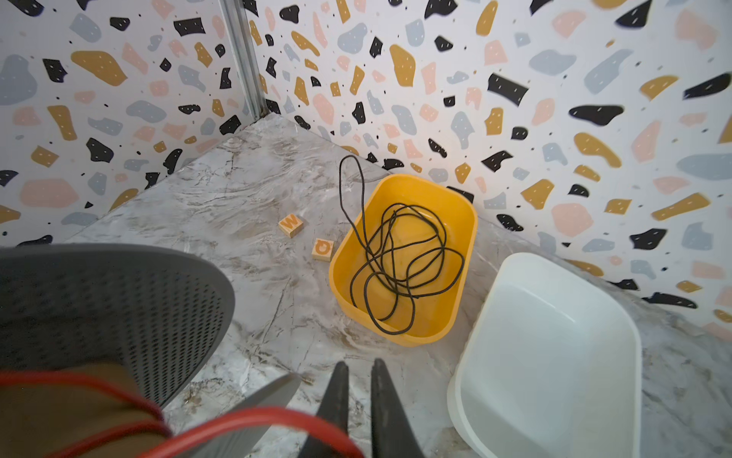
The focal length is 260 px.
distance camera to the spot at pixel 134,321: 0.110 meters.
the spot at pixel 461,96 minus the spot at pixel 558,66 depth: 0.081 meters.
the spot at pixel 324,384 or the spot at pixel 612,237 farther away: The spot at pixel 612,237.
Euclidean distance the spot at pixel 589,64 to the spot at pixel 558,66: 0.029 meters.
the spot at pixel 589,64 camera depth: 0.298 meters.
